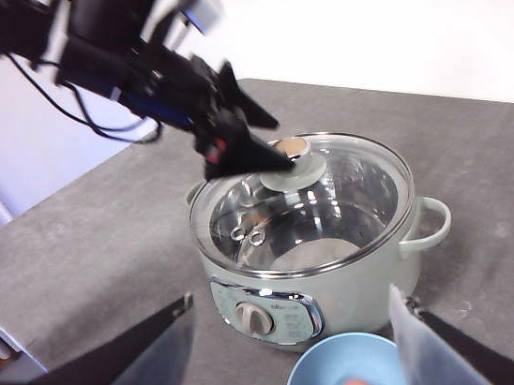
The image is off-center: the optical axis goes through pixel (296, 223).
Where is the steamer located with respect to the camera? Answer as x, y, z in cm, with axes x right, y down, z forward. 6.2, 5.3, 38.4
